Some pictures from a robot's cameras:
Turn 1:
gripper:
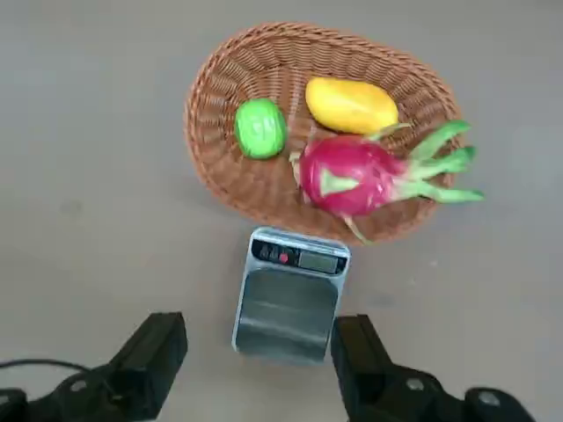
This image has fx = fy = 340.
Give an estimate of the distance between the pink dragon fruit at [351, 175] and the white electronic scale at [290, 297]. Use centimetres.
22.4
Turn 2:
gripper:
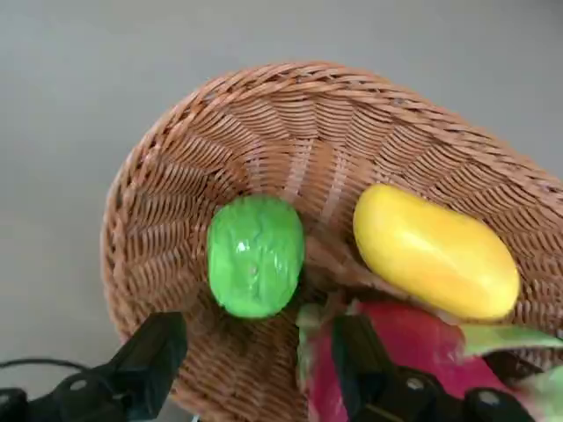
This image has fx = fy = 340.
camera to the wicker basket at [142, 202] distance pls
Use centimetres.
21.6
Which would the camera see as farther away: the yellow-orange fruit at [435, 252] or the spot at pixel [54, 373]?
spot at pixel [54, 373]
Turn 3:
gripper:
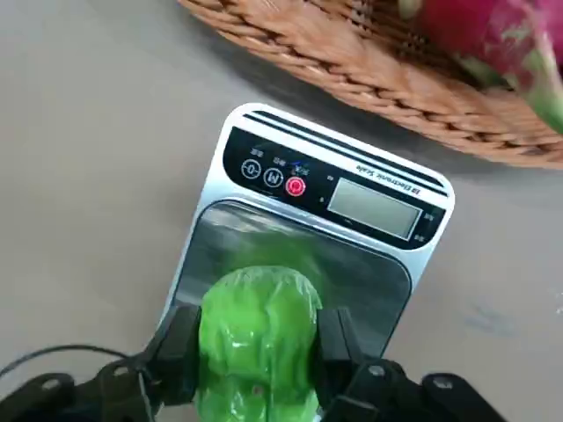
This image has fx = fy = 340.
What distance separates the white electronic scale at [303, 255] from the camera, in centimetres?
21.4
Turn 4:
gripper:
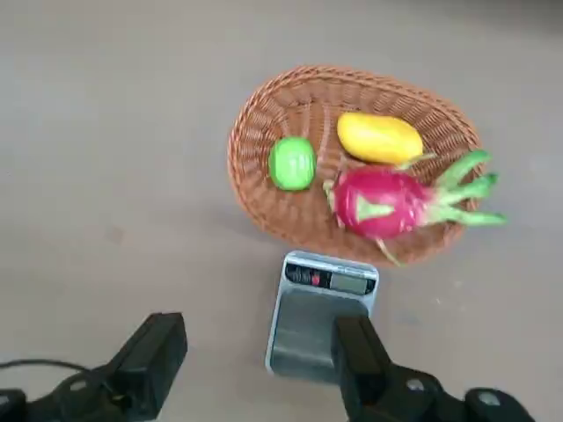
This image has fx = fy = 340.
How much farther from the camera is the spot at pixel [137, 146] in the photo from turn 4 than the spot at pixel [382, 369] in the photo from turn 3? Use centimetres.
43.5
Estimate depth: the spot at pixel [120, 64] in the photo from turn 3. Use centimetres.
21.8
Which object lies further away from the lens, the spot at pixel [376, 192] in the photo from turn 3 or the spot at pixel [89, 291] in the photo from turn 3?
spot at pixel [89, 291] in the photo from turn 3
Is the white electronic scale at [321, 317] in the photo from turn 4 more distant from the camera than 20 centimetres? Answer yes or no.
Yes
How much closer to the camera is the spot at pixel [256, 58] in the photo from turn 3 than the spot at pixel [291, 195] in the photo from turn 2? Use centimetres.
4.6
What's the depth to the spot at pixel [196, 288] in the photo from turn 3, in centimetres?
21.8
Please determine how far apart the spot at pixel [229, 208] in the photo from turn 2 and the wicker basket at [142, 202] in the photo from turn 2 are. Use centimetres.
5.7
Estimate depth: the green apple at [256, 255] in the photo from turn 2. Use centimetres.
19.3
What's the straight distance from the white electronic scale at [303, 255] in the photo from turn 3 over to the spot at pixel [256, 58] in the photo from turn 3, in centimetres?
12.7
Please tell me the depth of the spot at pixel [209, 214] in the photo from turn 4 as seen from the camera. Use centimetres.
54.0
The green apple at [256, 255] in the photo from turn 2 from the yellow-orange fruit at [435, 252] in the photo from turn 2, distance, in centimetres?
10.8
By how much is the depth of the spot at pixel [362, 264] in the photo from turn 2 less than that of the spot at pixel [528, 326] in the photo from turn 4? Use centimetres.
28.5
